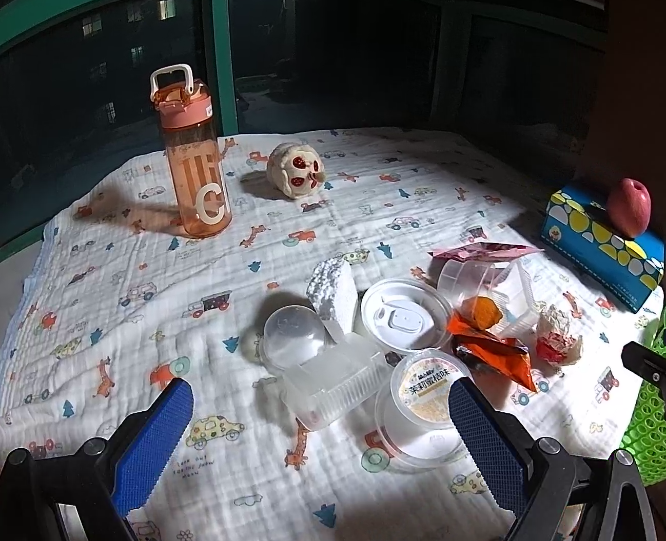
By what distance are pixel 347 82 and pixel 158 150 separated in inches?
17.58

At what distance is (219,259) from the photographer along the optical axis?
1.251ft

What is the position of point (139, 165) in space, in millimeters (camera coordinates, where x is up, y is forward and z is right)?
(211, 504, -368)

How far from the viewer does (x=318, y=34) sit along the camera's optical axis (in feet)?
1.786

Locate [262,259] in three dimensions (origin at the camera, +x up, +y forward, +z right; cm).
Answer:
(1.4, 38.3, -8.6)

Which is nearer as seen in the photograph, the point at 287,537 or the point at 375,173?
the point at 287,537

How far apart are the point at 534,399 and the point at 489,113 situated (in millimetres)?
781

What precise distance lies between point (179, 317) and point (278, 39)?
0.566 meters

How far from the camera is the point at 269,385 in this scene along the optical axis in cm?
25.7

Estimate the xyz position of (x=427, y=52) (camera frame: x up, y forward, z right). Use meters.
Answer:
(0.604, 0.689, 0.265)

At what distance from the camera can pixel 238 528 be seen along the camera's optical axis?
161 mm

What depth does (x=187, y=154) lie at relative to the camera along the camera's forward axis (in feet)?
1.119

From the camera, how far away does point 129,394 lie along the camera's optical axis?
0.235 meters

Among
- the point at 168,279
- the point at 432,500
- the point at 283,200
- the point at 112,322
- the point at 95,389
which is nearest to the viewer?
the point at 432,500

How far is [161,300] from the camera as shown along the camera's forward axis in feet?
1.068

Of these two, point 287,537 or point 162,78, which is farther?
point 162,78

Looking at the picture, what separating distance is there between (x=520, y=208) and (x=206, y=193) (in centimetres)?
53.8

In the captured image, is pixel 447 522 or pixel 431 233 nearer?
pixel 447 522

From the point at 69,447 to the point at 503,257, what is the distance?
0.469m

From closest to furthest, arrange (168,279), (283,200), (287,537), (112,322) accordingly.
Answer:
(287,537)
(112,322)
(168,279)
(283,200)

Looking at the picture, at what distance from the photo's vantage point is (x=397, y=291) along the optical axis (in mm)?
339

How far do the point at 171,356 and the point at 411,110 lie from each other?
83.6cm

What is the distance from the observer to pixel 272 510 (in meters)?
0.175
